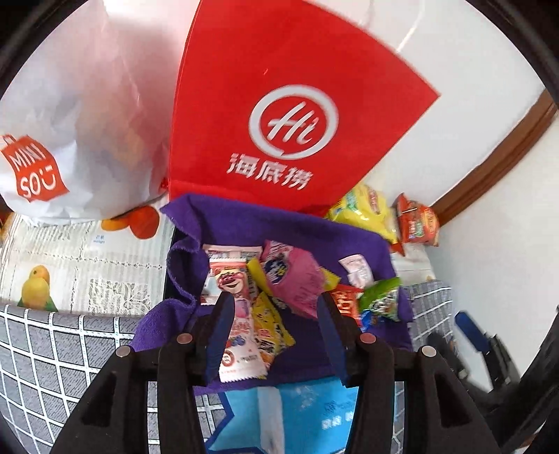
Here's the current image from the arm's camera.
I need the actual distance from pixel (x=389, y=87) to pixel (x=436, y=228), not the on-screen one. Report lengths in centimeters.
about 50.5 centimeters
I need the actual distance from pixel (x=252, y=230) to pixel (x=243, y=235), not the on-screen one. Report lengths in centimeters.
about 1.4 centimeters
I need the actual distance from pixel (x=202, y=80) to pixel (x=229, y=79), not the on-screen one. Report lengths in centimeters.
about 2.2 centimeters
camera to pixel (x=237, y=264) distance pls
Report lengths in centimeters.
about 22.0 centimeters
